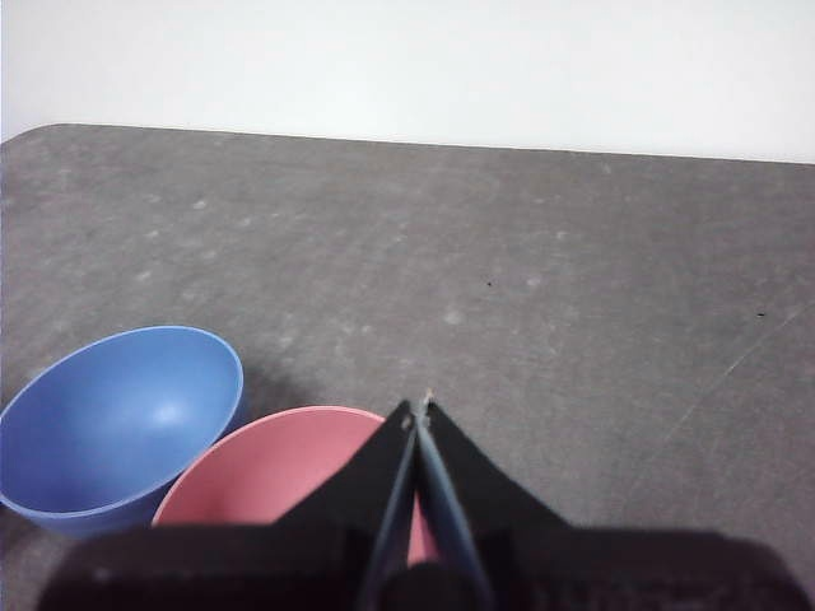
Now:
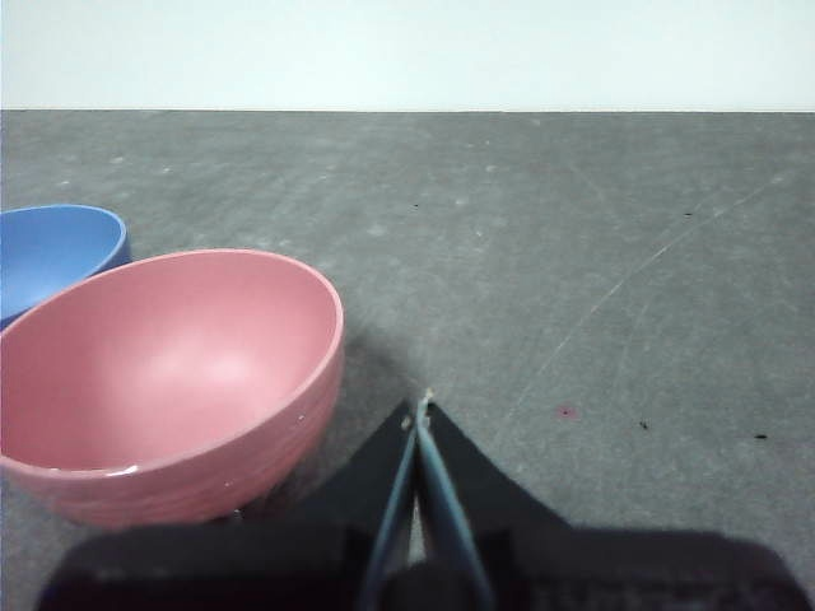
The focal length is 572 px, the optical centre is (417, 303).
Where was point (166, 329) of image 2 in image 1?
[282, 469]
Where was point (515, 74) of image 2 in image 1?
[586, 115]
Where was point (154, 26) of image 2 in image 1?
[227, 55]
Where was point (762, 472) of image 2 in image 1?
out of view
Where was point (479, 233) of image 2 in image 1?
[552, 328]
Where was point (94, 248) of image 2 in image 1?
[209, 365]
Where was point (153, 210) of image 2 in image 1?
[241, 277]
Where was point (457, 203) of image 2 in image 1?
[529, 283]
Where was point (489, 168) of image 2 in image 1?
[560, 235]
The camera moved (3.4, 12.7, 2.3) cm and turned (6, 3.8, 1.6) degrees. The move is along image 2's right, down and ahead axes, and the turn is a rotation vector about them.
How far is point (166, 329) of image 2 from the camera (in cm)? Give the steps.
Match in image 1: (282, 469)
Lens distortion: small
With the camera's turn undone = (282, 469) rotated by (-6, -3.8, -1.6) degrees = (241, 545)
Shift in y = 545 − 329 = 216 px
Pixels from centre = 545 − 303 = 242 px
Depth = (focal length × move down − pixels from centre × move ahead) ÷ shift = (572 × 12.7 − 242 × 2.3) ÷ 216 = (7264.4 − 556.6) ÷ 216 = 6707.8 ÷ 216 = 31.1 cm
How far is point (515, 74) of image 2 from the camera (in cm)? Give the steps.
Match in image 1: (586, 115)
Lens distortion: small
With the camera's turn undone = (586, 115) rotated by (-6, -3.8, -1.6) degrees = (537, 178)
Shift in y = 178 − 74 = 104 px
Pixels from centre = 178 − 303 = -125 px
Depth = (focal length × move down − pixels from centre × move ahead) ÷ shift = (572 × 12.7 − (-125) × 2.3) ÷ 104 = (7264.4 − (-287.5)) ÷ 104 = 7551.9 ÷ 104 = 72.6 cm
